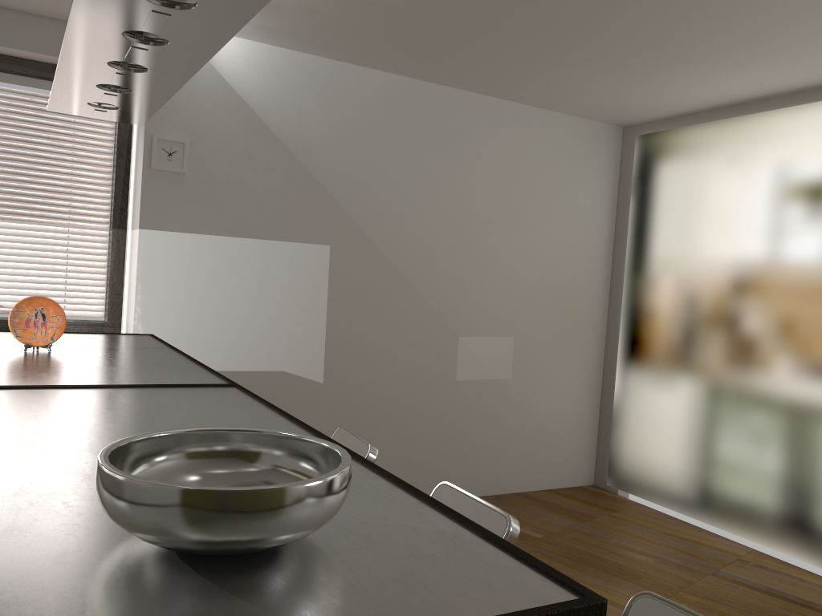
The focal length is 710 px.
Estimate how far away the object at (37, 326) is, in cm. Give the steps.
Edge pixels: (7, 322), (66, 322)
Real size ≈ 20.6 cm
Apparent size = 66 - 7 = 59 px
Depth = focal length * real size / apparent size = 710 * 20.6 / 59 = 247.9 cm
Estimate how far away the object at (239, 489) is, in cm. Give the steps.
Edge pixels: (97, 489), (348, 489)
Real size ≈ 31.9 cm
Apparent size = 348 - 97 = 251 px
Depth = focal length * real size / apparent size = 710 * 31.9 / 251 = 90.2 cm
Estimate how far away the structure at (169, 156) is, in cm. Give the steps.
Edge pixels: (170, 137), (170, 171)
Real size ≈ 18.1 cm
Apparent size = 171 - 137 = 34 px
Depth = focal length * real size / apparent size = 710 * 18.1 / 34 = 378.0 cm
